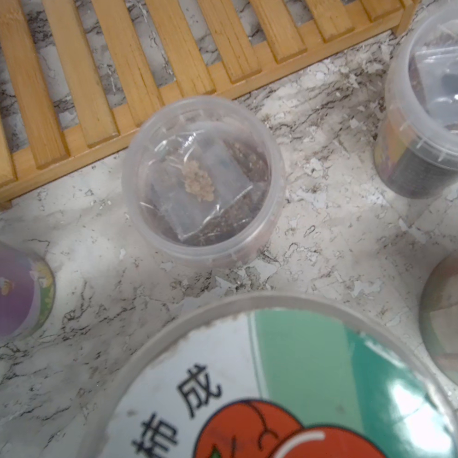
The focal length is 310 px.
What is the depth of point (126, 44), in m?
0.195
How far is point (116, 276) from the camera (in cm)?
19.3
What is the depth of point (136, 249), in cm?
19.5
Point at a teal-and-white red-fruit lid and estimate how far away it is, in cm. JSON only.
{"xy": [273, 425], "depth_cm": 5.8}
